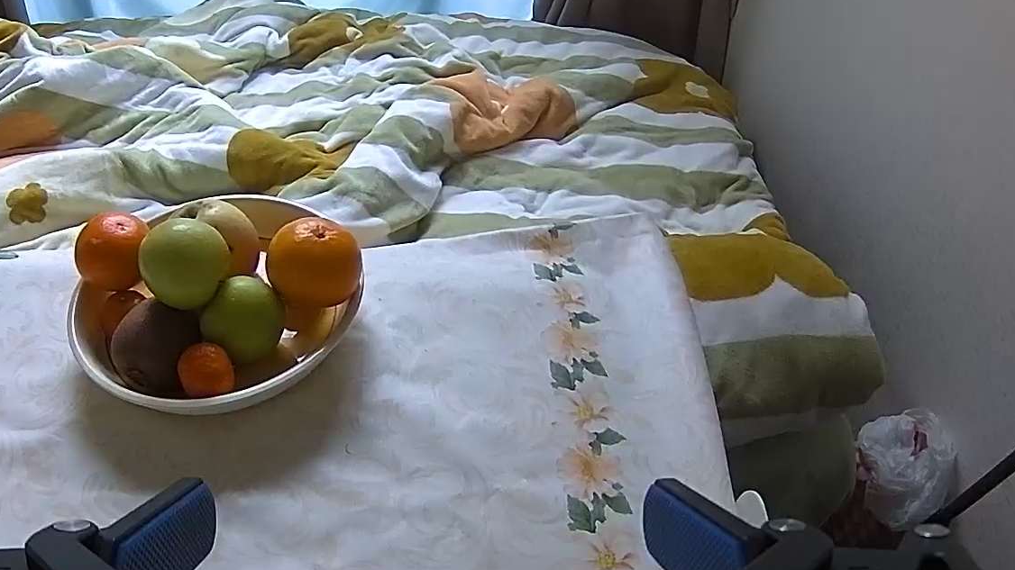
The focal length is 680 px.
- How far from the camera would you say the brown kiwi is?
- 37.1 centimeters
- Hey, how wide's the green apple at column 242, row 319?
- 4.8 centimeters
- Okay, the green apple at column 242, row 319 versus the plastic bag: which one's closer to the camera?
- the green apple
